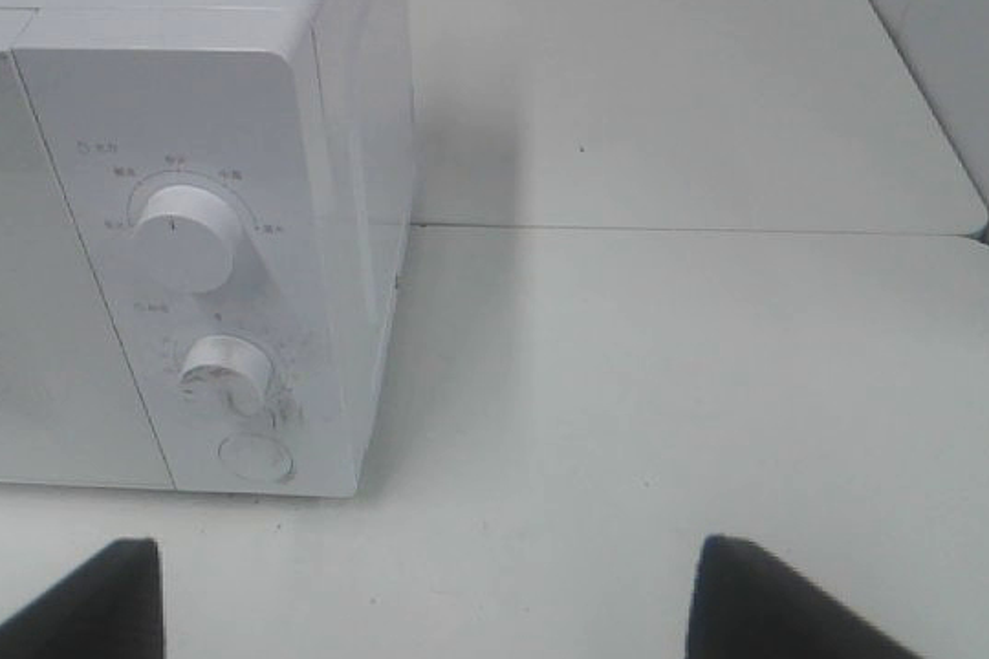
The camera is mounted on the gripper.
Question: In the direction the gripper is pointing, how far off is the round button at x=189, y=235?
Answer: Roughly 0.218 m ahead of the tips.

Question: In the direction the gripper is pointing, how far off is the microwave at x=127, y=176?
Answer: Roughly 0.230 m ahead of the tips.

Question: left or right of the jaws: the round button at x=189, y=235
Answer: Left, judging by the image.

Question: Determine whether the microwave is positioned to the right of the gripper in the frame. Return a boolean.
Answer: False

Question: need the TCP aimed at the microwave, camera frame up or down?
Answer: Up.

